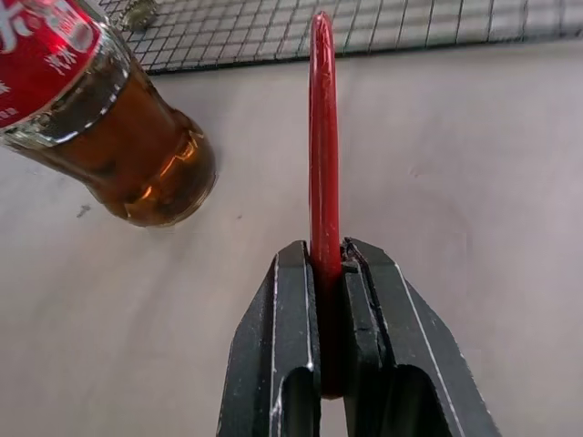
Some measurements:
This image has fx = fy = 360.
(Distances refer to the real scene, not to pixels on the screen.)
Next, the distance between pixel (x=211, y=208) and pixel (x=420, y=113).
10.4 centimeters
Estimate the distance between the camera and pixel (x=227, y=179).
It's roughly 17.7 centimeters from the lens.
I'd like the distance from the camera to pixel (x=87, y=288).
That's 17.6 centimeters.
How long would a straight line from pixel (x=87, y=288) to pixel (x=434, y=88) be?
They're about 18.8 centimeters apart.
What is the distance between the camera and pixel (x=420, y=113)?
15.5 centimeters or so.
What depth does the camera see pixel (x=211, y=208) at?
Approximately 17.3 centimeters.
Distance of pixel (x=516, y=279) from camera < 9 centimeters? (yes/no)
no
